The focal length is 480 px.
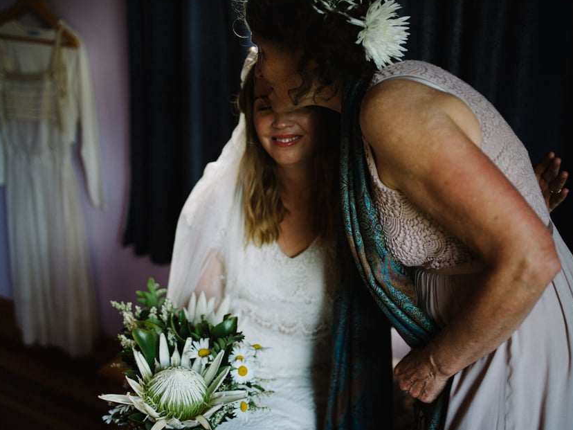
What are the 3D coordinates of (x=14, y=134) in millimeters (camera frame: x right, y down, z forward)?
(-1469, -434, 2634)

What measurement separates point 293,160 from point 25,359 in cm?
237

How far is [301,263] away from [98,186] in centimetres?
157

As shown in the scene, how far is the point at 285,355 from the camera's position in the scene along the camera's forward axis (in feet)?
4.69

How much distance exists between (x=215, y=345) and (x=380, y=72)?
715 mm

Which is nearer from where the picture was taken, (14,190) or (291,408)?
(291,408)

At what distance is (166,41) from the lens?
82.6 inches

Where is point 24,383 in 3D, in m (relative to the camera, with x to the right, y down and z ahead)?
(-1.41, 0.90, 2.61)

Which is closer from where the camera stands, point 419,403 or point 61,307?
point 419,403

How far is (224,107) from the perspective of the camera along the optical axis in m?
1.99

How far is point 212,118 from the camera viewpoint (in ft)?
6.74

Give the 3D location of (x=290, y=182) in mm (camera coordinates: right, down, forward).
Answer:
(12, -98, 1456)

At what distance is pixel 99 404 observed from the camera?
8.05ft

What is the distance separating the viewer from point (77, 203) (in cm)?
262

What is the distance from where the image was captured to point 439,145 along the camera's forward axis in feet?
2.33

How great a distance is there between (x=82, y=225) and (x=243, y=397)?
1.94 m

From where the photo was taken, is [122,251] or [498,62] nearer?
[498,62]

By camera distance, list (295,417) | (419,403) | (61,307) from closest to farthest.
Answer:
(419,403) → (295,417) → (61,307)

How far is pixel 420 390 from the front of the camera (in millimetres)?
936

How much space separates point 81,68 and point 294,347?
1.81m

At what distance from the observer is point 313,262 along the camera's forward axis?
1.41 meters

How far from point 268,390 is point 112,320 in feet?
5.98

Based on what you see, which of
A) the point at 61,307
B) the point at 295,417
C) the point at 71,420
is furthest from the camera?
the point at 61,307
